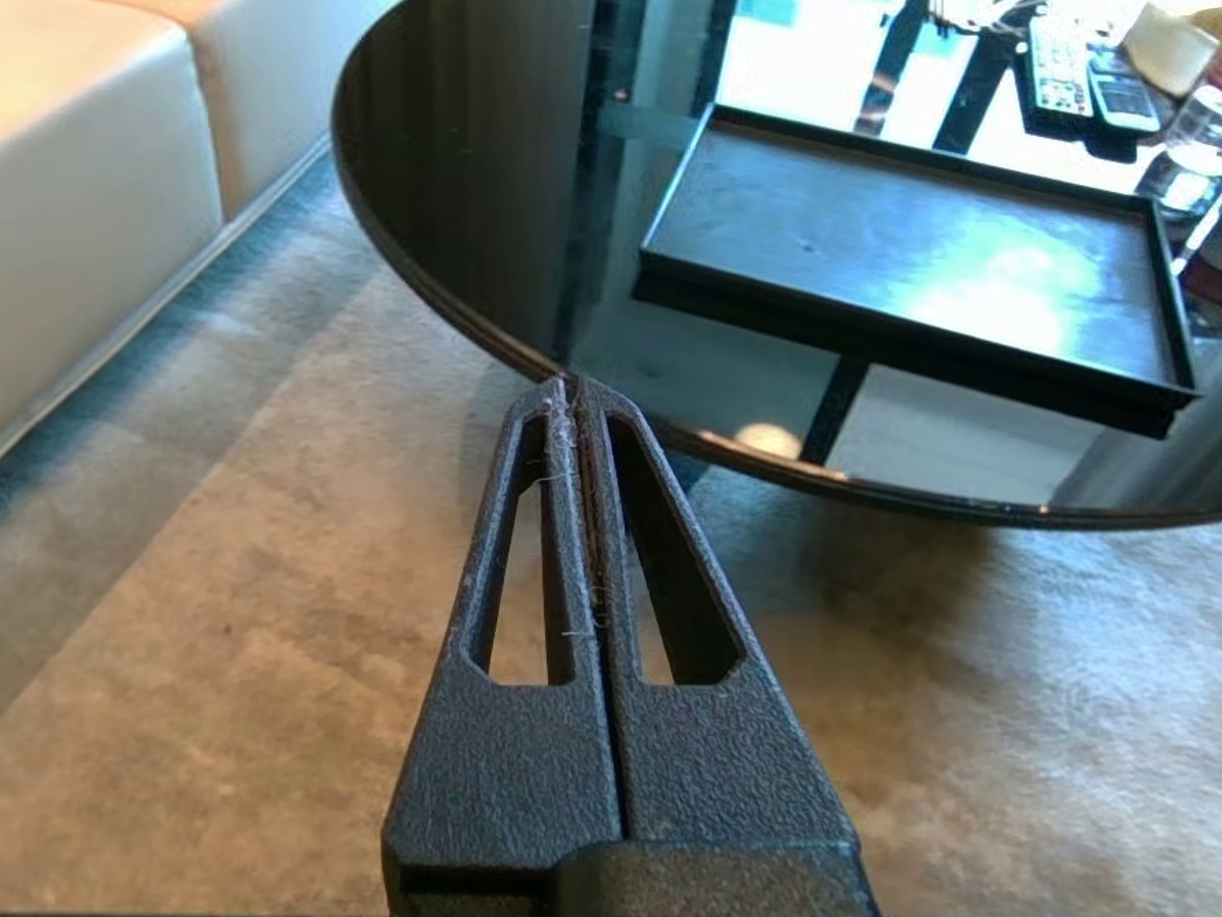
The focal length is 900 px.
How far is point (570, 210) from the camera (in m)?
0.664
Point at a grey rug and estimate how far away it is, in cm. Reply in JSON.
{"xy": [88, 717], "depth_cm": 84.8}
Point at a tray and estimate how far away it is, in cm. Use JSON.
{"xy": [928, 262], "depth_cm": 63.0}
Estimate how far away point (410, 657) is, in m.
0.900
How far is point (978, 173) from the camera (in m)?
0.714
